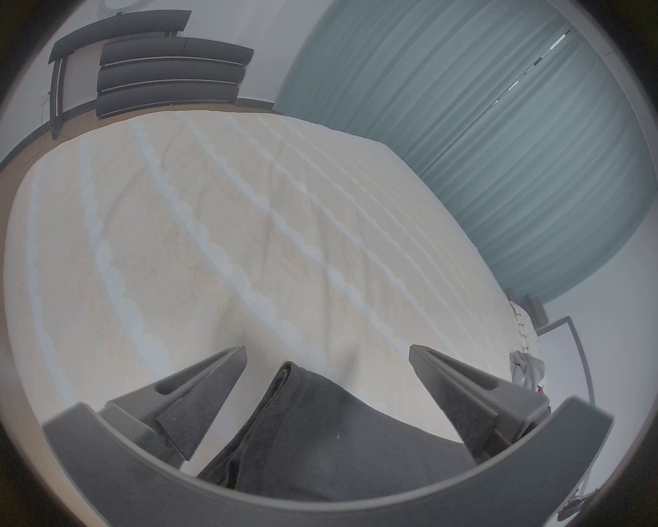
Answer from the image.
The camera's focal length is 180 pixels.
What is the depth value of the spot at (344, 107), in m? 1.210
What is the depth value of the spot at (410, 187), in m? 0.637
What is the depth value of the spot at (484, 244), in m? 1.174
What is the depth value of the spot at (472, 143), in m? 0.887
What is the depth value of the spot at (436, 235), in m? 0.473
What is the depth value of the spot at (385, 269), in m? 0.237
